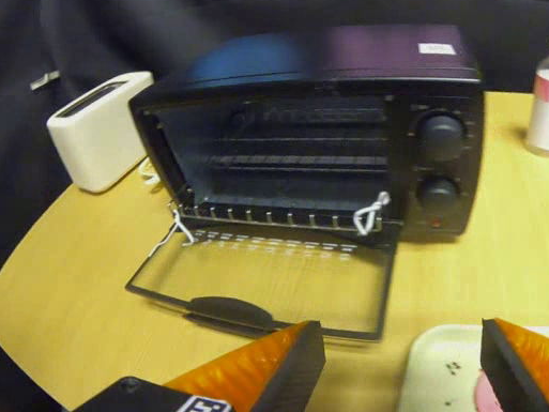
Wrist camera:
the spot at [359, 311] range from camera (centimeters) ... 28.7
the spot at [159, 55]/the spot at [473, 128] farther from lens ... spot at [159, 55]
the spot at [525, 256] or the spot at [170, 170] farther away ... spot at [170, 170]
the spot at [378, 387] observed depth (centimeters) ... 22.6
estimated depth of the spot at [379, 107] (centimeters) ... 24.4
